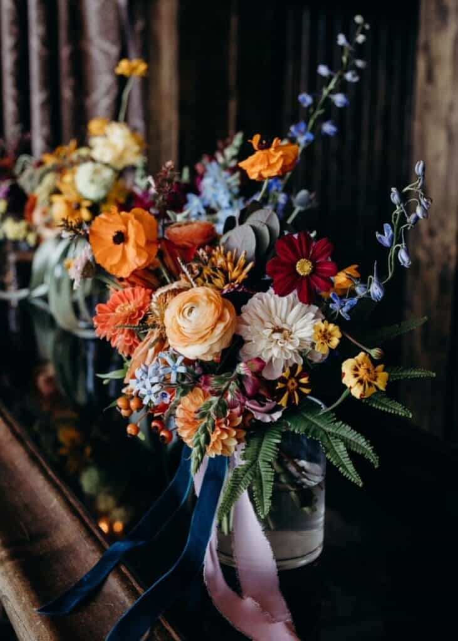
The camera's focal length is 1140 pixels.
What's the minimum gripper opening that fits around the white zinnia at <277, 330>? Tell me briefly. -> 80 mm, roughly.
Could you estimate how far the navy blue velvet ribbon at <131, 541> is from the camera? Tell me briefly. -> Somewhere near 1074 mm.
